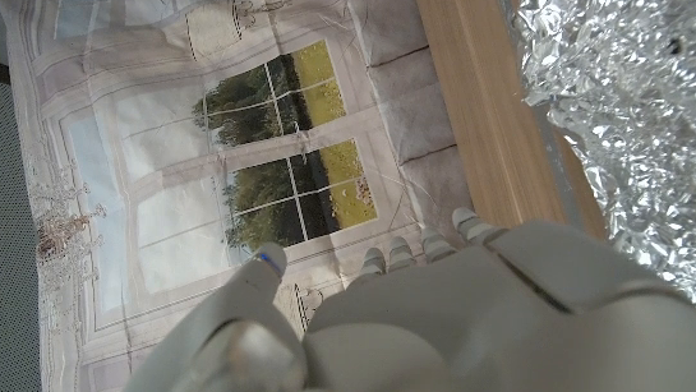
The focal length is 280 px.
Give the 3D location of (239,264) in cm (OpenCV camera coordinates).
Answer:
(-17.6, 10.4, 47.6)

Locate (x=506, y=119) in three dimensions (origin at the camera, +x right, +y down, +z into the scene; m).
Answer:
(0.172, -0.076, 0.298)

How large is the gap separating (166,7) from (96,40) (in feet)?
0.504

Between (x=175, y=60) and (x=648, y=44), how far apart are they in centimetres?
70.8

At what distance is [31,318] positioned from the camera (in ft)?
1.954

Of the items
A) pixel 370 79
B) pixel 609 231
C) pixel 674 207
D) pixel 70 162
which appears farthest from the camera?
pixel 70 162

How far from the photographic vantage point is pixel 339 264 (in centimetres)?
47.3

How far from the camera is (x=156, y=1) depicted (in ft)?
2.155

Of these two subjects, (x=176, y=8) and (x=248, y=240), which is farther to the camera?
(x=176, y=8)

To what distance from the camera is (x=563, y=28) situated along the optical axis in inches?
6.56

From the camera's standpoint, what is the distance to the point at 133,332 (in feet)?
1.660

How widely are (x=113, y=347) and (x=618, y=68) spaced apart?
738 millimetres

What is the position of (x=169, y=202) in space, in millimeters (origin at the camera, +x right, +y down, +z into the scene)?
(-307, 11, 509)

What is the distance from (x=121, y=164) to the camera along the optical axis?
0.552 metres

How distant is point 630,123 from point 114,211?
2.370 ft

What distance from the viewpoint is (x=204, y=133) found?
537 millimetres

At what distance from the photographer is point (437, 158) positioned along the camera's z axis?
0.501 m

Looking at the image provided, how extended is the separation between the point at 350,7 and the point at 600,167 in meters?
0.541

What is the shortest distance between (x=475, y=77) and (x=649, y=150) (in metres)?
0.238

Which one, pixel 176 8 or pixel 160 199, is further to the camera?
pixel 176 8

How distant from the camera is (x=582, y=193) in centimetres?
20.5

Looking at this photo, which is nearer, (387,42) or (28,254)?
(387,42)

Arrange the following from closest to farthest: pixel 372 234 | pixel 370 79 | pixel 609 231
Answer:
pixel 609 231, pixel 372 234, pixel 370 79
